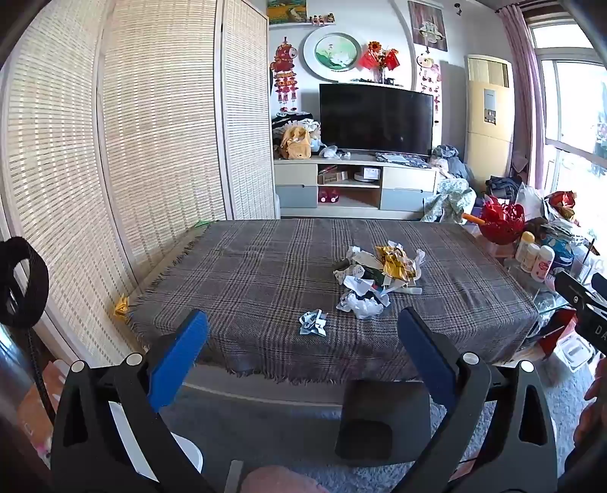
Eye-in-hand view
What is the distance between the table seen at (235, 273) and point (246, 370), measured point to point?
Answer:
I'd say 232 mm.
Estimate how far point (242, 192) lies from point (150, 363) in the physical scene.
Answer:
About 1042 mm, straight-line.
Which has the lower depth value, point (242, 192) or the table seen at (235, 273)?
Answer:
the table seen at (235, 273)
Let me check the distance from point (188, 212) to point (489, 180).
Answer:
roughly 2134 mm
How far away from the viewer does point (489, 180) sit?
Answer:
1446 mm.
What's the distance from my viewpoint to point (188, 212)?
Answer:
I'd say 819 mm.
